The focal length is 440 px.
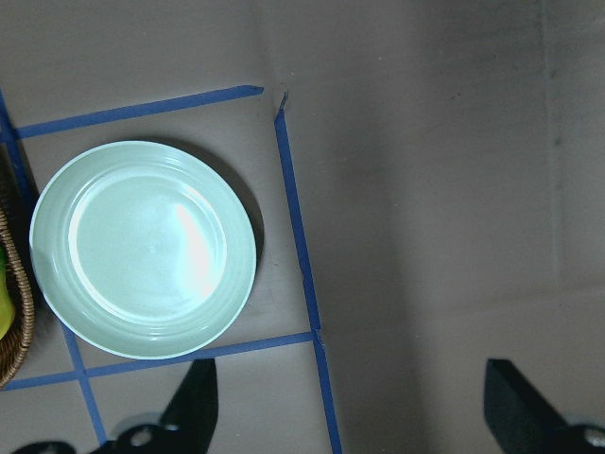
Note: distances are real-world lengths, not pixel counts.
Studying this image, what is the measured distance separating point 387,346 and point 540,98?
271 mm

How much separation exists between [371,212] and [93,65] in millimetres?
273

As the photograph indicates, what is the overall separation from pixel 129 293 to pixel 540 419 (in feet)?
1.260

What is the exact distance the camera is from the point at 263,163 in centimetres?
39.8

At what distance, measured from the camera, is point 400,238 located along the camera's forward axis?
16.43 inches

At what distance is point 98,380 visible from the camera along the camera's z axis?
1.463 feet

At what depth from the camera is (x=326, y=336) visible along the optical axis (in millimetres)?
439

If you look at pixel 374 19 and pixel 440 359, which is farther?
pixel 440 359

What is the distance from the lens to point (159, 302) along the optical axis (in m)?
0.421

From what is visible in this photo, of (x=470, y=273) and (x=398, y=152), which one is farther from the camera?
(x=470, y=273)

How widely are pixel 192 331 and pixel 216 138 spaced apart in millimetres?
183

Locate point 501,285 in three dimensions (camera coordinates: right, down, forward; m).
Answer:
(0.186, 0.057, 0.430)

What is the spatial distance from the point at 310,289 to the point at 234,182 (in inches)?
4.94

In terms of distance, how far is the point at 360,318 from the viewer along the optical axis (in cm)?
43.6

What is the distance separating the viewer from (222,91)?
1.255 ft

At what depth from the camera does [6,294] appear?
15.12 inches

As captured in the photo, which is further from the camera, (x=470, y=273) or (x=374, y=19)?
(x=470, y=273)

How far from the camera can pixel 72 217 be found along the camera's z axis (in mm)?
396

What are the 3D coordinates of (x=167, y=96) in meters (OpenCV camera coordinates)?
(-0.124, -0.112, 0.382)

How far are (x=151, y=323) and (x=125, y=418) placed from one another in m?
0.119

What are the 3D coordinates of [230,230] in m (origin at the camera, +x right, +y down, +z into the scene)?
(-0.073, 0.003, 0.403)
